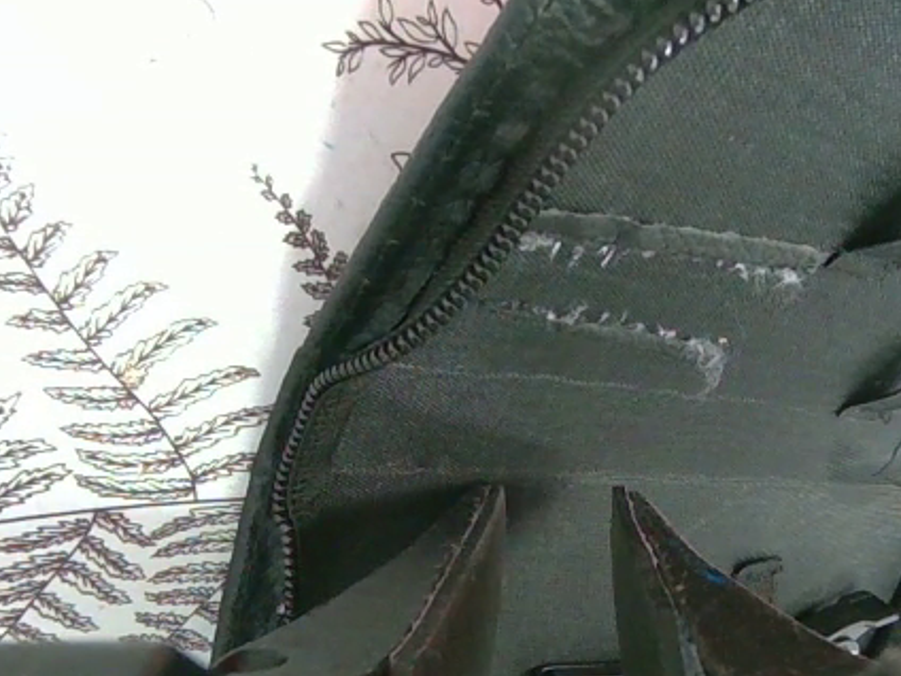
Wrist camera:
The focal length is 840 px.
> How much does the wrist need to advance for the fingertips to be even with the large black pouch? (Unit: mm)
roughly 22 mm
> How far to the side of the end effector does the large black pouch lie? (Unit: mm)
right by 38 mm
